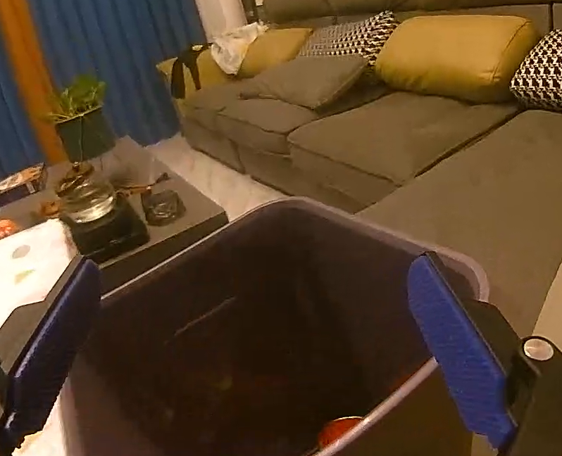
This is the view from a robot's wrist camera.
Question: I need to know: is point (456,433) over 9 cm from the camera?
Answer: yes

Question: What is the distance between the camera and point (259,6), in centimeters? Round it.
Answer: about 295 cm

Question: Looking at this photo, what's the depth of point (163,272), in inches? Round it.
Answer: about 13 in

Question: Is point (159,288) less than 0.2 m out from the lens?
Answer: no

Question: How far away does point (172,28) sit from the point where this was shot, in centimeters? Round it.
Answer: about 303 cm

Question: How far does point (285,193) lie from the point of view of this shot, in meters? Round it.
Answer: about 1.85 m

